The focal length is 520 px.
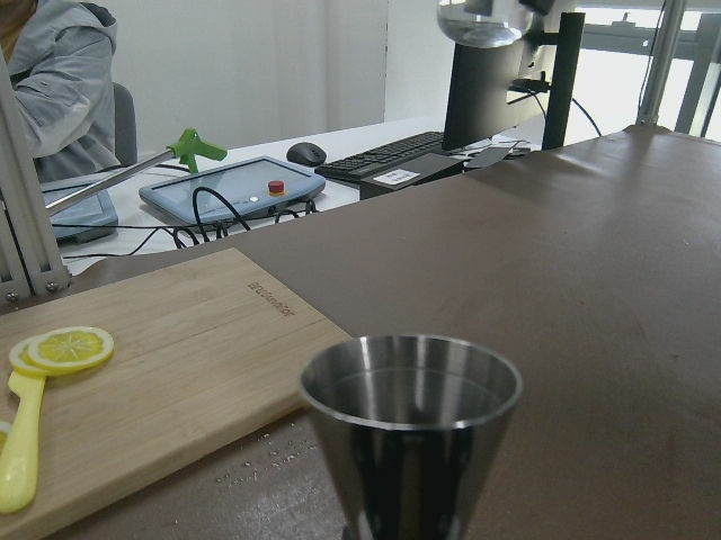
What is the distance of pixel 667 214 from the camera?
2.315 feet

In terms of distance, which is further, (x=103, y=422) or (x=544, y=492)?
(x=103, y=422)

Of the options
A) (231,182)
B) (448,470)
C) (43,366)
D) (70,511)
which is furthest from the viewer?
(231,182)

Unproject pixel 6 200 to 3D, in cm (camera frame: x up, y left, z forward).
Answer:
(6.2, 30.6, 45.0)

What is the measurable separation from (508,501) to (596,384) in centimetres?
14.1

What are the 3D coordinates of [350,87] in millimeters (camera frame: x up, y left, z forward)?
(853, 48, 2401)

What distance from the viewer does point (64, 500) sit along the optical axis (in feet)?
0.943

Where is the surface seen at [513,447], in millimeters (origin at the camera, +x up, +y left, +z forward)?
(-116, -101, 348)

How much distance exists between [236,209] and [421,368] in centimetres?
81.0

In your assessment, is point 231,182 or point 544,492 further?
point 231,182

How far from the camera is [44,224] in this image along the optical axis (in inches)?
18.76

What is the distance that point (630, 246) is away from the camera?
617 millimetres

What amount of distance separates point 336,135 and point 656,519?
4.306ft

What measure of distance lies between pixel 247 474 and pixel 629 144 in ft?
3.231

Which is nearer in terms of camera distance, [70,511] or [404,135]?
[70,511]

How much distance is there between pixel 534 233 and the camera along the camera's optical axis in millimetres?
647

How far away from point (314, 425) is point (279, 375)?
0.906 ft

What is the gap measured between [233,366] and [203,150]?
2.521 ft

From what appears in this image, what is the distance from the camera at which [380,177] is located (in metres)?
0.946

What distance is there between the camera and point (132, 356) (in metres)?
0.400

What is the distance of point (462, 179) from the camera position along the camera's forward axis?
0.826 metres

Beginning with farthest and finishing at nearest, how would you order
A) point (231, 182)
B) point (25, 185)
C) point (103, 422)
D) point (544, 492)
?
1. point (231, 182)
2. point (25, 185)
3. point (103, 422)
4. point (544, 492)

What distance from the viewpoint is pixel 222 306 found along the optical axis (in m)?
0.464
